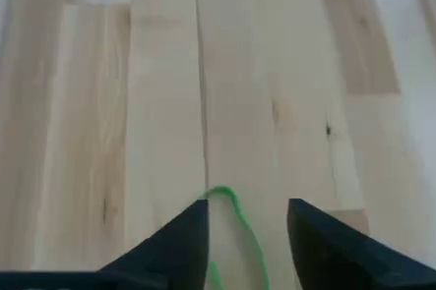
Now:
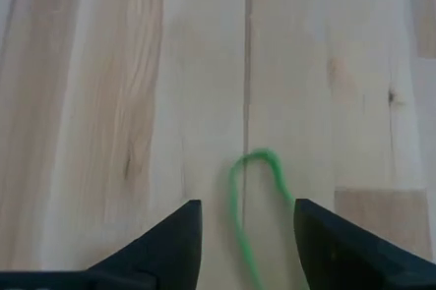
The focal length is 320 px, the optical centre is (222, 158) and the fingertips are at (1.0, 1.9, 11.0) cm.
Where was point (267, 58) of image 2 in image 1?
[220, 106]
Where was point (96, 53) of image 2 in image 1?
[72, 115]
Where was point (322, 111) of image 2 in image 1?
[270, 148]
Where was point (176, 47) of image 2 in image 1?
[141, 103]
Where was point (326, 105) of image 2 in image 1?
[273, 143]
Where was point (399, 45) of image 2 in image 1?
[331, 86]
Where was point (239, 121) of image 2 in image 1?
[200, 162]
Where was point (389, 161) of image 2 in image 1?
[331, 186]
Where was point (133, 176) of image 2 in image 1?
[110, 218]
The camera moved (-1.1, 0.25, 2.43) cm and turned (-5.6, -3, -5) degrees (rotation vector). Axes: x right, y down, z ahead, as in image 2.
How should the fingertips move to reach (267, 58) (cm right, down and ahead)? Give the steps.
In image 1: (220, 106)
Lens distortion: small
Corrected for the turn = (220, 106) rotated by (5.6, 3, 5) degrees = (243, 74)
Disparity in x = 243 - 267 = -24 px
Pixels from centre = 243 - 222 = 21 px
Depth = (focal length * move right - pixels from centre * move ahead) / disparity = (320 * (-1.1) - 21 * 2.43) / (-24) = (-352 - 51.03) / (-24) = -403.03 / (-24) = 16.8 cm
Right of the camera = (x - centre x) * depth / focal length = (267 - 222) * 16.8 / 320 = 2.4 cm
Down from the camera = (y - centre y) * depth / focal length = (58 - 158) * 16.8 / 320 = -5.2 cm
From the fingertips = (right, down, depth) - fingertips = (2.4, -5.2, 16.8) - (1.0, 1.9, 11.0) = (1.4, -7.1, 5.8) cm
Would the fingertips close on that exact spot? no
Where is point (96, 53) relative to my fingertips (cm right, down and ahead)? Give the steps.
In image 1: (72, 115)
Lens distortion: small
Corrected for the turn = (72, 115) rotated by (5.6, 3, 5) degrees = (95, 72)
Disparity in y = 72 - 53 = 19 px
Pixels from centre = 72 - 158 = -86 px
Depth = (focal length * move down - pixels from centre * move ahead) / disparity = (320 * 0.25 - (-86) * 2.43) / 19 = (80 - (-208.98)) / 19 = 288.98 / 19 = 15.2 cm
Right of the camera = (x - centre x) * depth / focal length = (96 - 222) * 15.2 / 320 = -6.0 cm
Down from the camera = (y - centre y) * depth / focal length = (53 - 158) * 15.2 / 320 = -5.0 cm
From the fingertips = (right, down, depth) - fingertips = (-6.0, -5.0, 15.2) - (1.0, 1.9, 11.0) = (-7.0, -6.9, 4.2) cm
Would the fingertips close on that exact spot? no
